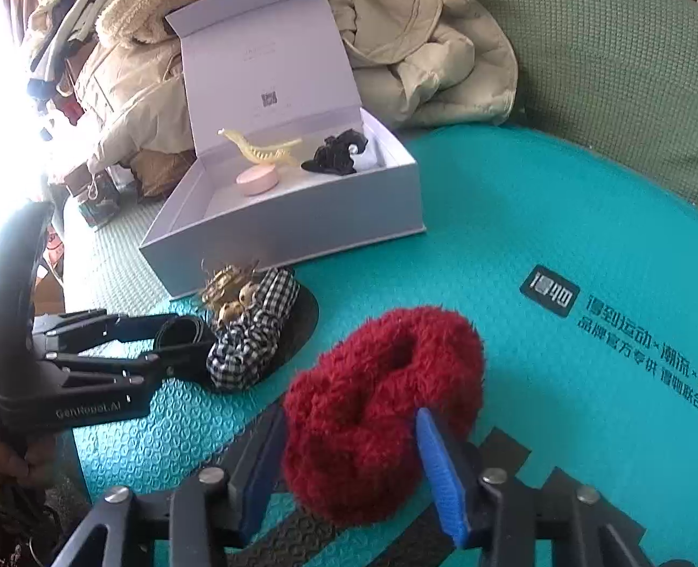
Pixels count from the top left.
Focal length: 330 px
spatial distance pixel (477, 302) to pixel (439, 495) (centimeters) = 15
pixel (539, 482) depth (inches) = 5
